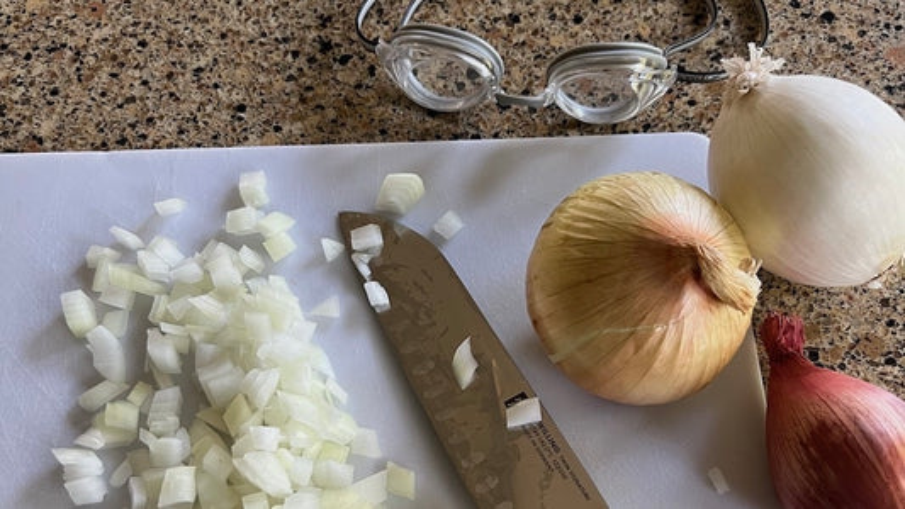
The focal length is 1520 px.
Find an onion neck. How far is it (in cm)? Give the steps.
Pixel: (729, 277)
Endpoints: (695, 250), (756, 299)
Size in pixels = √((756 − 695)² + (299 − 250)²) = 78 px
Actual size ≈ 2.8 cm
Depth = focal length × actual size / size in pixels = 1520 × 2.8 / 78 = 54.6 cm
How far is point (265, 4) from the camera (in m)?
0.70
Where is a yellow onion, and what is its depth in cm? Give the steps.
Pixel: (640, 287)
Endpoints: (601, 178), (680, 397)
Size in pixels = √((680 − 601)² + (397 − 178)²) = 233 px
Actual size ≈ 8.7 cm
Depth = focal length × actual size / size in pixels = 1520 × 8.7 / 233 = 56.8 cm
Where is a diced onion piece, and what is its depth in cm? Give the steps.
Pixel: (265, 474)
Endpoints: (241, 457), (291, 492)
Size in pixels = √((291 − 241)² + (492 − 457)²) = 61 px
Actual size ≈ 2.3 cm
Depth = focal length × actual size / size in pixels = 1520 × 2.3 / 61 = 57.3 cm
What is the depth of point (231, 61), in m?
0.68
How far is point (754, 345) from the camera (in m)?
0.62
